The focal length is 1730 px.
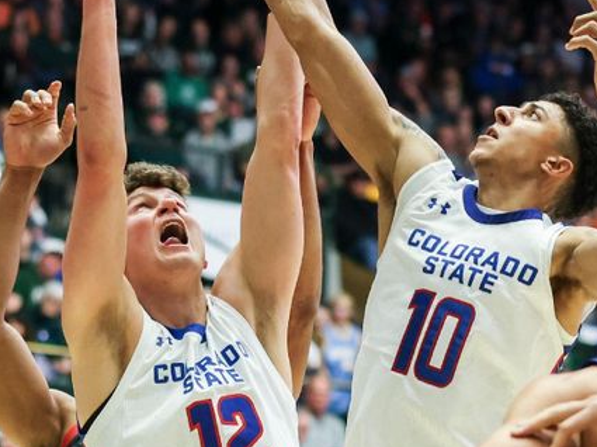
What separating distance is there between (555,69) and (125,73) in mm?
6352

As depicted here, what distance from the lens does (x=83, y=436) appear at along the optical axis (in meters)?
5.03

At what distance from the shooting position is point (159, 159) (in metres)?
16.5

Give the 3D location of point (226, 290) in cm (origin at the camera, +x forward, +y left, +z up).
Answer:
(539, 22, -21)

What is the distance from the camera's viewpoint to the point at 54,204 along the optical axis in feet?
51.0

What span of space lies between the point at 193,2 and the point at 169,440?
15393mm

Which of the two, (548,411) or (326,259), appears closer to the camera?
(548,411)

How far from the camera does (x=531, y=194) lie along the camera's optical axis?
5.66 metres

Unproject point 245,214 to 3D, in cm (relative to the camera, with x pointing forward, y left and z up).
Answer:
(539, 17, 3)

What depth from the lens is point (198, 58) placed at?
18.5 meters

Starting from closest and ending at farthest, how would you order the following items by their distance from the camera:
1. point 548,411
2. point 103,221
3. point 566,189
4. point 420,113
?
1. point 548,411
2. point 103,221
3. point 566,189
4. point 420,113

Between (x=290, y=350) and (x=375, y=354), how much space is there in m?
0.63

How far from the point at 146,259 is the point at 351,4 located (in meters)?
16.8

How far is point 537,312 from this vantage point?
538 centimetres

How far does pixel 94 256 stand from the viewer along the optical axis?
486cm

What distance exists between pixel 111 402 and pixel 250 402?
1.30ft

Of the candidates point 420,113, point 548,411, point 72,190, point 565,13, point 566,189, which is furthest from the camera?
point 565,13

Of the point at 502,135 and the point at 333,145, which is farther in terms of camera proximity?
the point at 333,145

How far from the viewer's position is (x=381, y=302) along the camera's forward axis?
17.9 feet

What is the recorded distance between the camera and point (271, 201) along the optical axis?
5359 millimetres

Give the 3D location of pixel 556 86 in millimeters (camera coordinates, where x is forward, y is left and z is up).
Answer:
(20696, -3078, 1631)

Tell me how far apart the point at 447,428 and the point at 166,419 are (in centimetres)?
90
